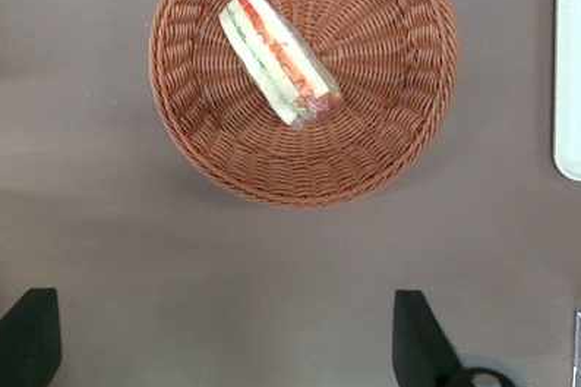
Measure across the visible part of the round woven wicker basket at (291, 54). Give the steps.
True size ≈ 28.8 cm
Endpoints: (150, 54), (455, 54)
Size in pixels = 455 - 150 = 305 px
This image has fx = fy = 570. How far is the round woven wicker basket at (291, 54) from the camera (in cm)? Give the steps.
Distance from the camera = focal length · true size / size in pixels = 570 · 28.8 / 305 = 53.8 cm
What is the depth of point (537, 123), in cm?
60.7
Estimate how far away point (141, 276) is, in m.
0.659
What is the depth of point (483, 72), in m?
0.594
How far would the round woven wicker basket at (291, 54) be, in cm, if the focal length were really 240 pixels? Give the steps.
Distance from the camera = focal length · true size / size in pixels = 240 · 28.8 / 305 = 22.7 cm
